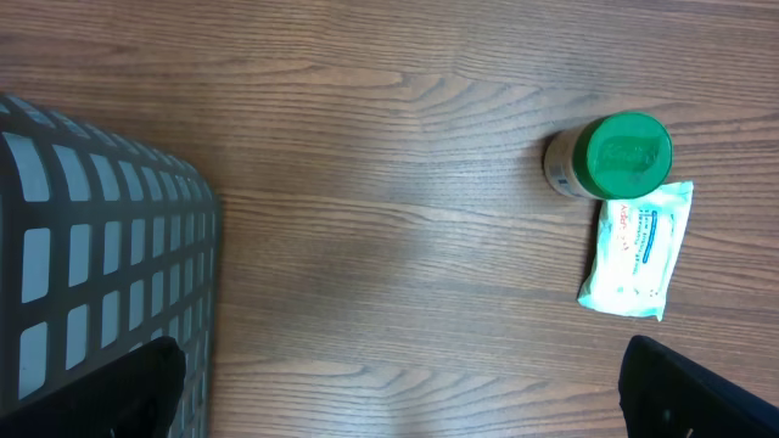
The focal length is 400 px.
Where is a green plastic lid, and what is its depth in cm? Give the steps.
Pixel: (623, 150)
Opposite edges: (573, 155), (672, 155)
Span in the image = 672 − 573 = 99 px
Real span ≈ 7.0 cm
Depth = focal length × real span / span in the image = 400 × 7.0 / 99 = 28.3 cm
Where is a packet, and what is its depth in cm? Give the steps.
Pixel: (642, 223)
Opposite edges: (598, 234), (677, 255)
Span in the image = √((677 − 598)² + (255 − 234)²) = 82 px
Real span ≈ 7.4 cm
Depth = focal length × real span / span in the image = 400 × 7.4 / 82 = 36.1 cm
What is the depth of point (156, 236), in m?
0.23
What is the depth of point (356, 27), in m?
0.37
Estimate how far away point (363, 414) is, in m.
0.40
